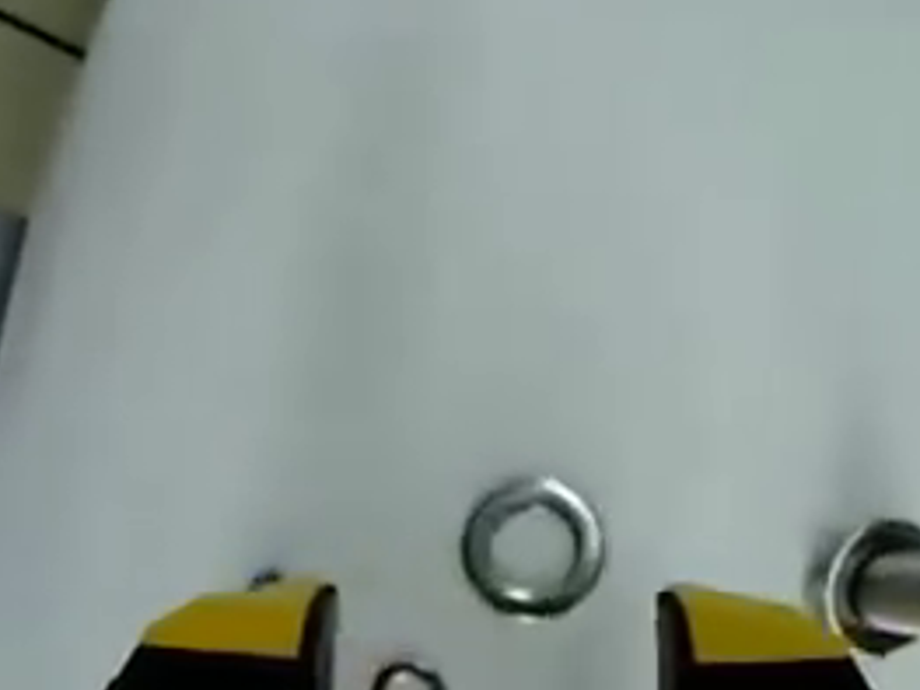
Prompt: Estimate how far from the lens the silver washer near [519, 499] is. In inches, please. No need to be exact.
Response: The camera is 7 in from the silver washer near [519, 499].

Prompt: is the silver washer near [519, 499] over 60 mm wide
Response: No

